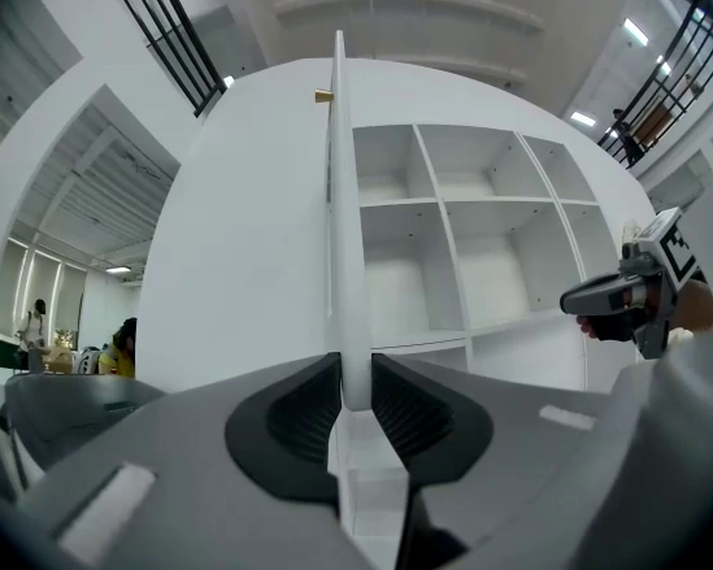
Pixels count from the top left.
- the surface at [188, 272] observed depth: 0.706 metres
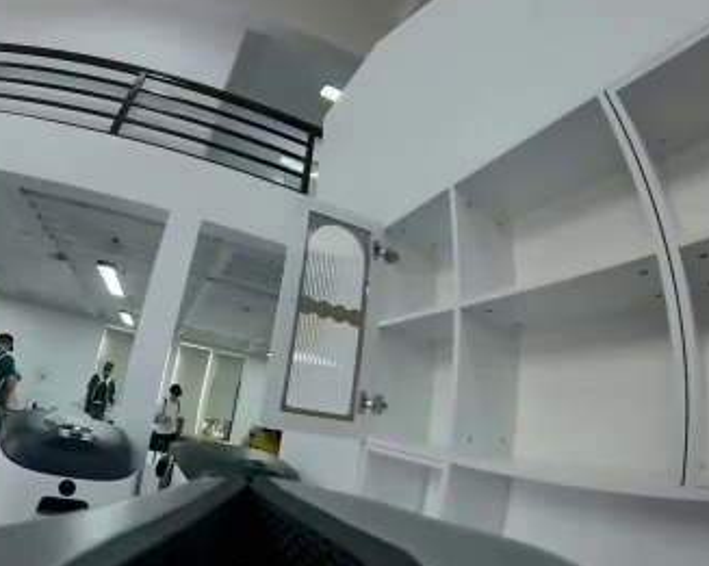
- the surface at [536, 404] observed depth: 0.730 metres
